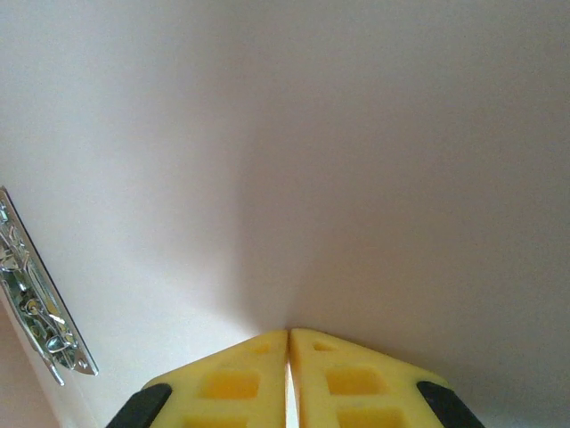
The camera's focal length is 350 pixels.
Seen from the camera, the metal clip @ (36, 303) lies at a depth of 180 mm.
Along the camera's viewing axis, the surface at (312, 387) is 62 mm out.
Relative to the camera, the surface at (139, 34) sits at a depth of 84 mm.
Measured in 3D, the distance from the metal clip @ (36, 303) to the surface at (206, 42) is 175 mm.
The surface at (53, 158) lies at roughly 125 mm from the camera.
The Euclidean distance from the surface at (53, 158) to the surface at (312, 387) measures 119 mm.
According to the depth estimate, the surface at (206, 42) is 74 mm from the camera.
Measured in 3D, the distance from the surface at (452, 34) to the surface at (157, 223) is 88 mm.
